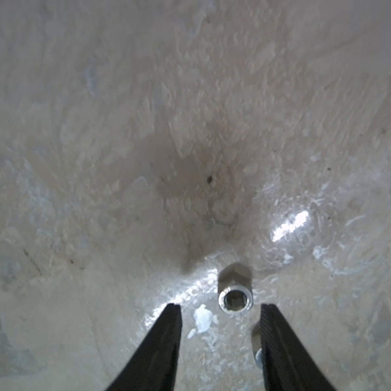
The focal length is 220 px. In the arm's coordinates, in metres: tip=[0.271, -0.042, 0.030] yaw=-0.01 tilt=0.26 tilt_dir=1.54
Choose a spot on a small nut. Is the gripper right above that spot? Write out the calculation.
Small nut: pixel (235, 299)
Going straight down, the gripper lands at: (222, 296)
Error right in the picture ≈ 0.007 m
Error up in the picture ≈ -0.003 m
Picture right, in the arm's axes = (cos(yaw), sin(yaw)) = (cos(-0.01), sin(-0.01)) = (1.000, -0.010)
Picture up, in the arm's axes = (-sin(yaw), cos(yaw)) = (0.010, 1.000)
Move = error right × picture right + error up × picture up = 0.007 × (1.000, -0.010) + (-0.003) × (0.010, 1.000) = (0.007, -0.003) m
Target = tip + move = (0.271, -0.042) + (0.007, -0.003) = (0.278, -0.045) m
Length of the move = √(0.007² + (-0.003)²) = 0.008 m
Lined up (within 0.02 m)? 0.008 < 0.02, so yes
